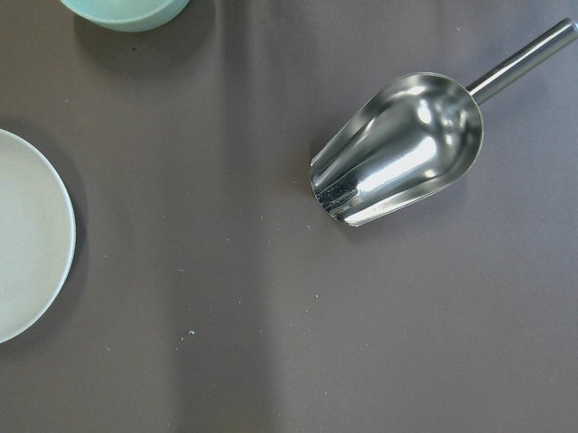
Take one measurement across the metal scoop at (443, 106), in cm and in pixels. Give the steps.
Actual size ≈ 8.1 cm
Opposite edges: (418, 73), (478, 152)
Size in pixels = sqrt((478 - 418)^2 + (152 - 73)^2) = 99 px
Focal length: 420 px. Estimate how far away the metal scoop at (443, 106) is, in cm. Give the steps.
Depth = focal length * actual size / size in pixels = 420 * 8.1 / 99 = 34.4 cm
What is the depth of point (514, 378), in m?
0.367
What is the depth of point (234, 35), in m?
0.391
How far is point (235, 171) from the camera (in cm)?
38.6
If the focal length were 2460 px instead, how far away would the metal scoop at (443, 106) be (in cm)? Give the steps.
Depth = focal length * actual size / size in pixels = 2460 * 8.1 / 99 = 201.3 cm
